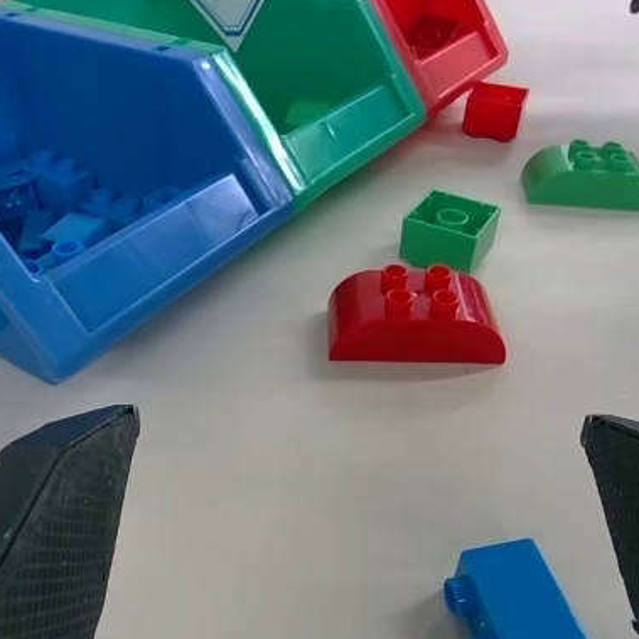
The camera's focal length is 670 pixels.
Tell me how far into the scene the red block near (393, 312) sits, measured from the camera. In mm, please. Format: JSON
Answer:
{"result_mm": 228}
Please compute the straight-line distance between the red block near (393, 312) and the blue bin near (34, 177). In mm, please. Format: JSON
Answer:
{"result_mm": 181}
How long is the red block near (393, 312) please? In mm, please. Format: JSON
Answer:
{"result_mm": 58}
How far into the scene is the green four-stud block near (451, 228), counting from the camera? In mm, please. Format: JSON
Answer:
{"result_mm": 275}
